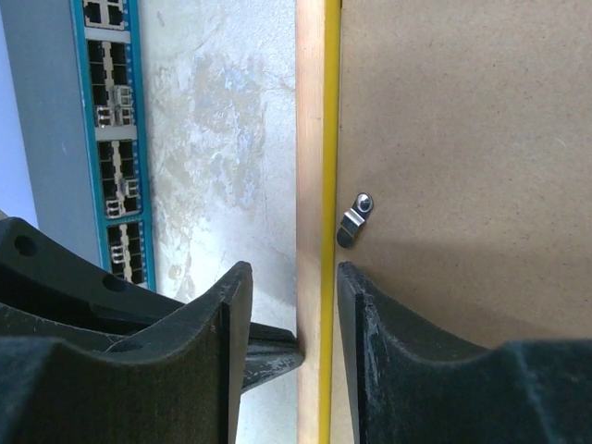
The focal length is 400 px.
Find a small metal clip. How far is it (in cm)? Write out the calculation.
Pixel: (355, 216)
Endpoints: (339, 246), (367, 194)
Size in the image = sqrt((367 - 339)^2 + (246 - 194)^2) = 59 px
Real size ≈ 2.3 cm
Depth = focal length * real size / size in the image = 400 * 2.3 / 59 = 15.6 cm
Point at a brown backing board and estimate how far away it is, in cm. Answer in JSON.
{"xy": [511, 150], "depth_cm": 10.3}
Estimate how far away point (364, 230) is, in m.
0.144
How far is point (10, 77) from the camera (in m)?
0.479
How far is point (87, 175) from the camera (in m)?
0.302
